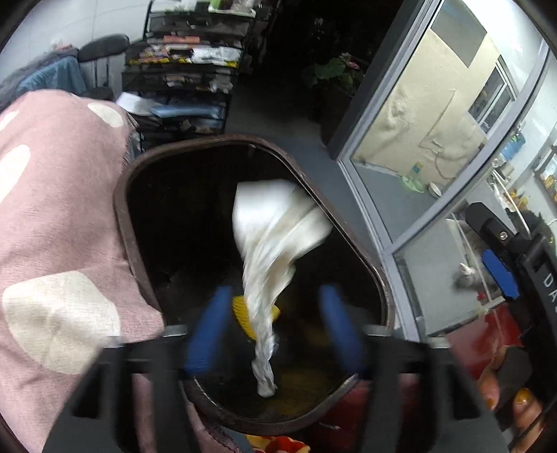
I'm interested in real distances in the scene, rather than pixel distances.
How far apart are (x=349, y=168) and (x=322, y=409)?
5.164 ft

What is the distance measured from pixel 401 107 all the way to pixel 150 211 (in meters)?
1.60

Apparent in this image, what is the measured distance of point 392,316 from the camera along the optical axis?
0.605ft

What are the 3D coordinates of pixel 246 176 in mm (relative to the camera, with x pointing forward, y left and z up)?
(310, 46, 72)

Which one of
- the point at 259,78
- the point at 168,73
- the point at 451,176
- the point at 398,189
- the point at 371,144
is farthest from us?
the point at 259,78

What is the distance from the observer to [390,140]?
142.4 centimetres

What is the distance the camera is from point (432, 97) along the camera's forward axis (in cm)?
110.5

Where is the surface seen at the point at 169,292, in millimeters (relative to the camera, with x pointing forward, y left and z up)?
(391, 219, -132)

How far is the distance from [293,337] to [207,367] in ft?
1.09

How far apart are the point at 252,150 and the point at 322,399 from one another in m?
0.29

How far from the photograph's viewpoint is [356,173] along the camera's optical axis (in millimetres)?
1444

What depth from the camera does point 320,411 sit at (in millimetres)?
115

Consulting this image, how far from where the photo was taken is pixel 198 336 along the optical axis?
0.07 m

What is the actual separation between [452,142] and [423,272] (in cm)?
143.2

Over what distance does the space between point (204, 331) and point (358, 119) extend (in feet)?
5.04

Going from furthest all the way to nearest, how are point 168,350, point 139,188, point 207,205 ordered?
1. point 207,205
2. point 139,188
3. point 168,350

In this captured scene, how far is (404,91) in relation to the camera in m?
1.08

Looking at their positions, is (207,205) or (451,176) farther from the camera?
(451,176)

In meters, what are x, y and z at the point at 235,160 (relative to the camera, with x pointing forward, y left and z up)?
(0.287, 0.059, 0.089)

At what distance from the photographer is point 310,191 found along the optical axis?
0.834ft

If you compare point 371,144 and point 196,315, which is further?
point 371,144

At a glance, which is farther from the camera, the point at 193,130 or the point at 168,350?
the point at 193,130

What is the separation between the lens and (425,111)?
1210 mm
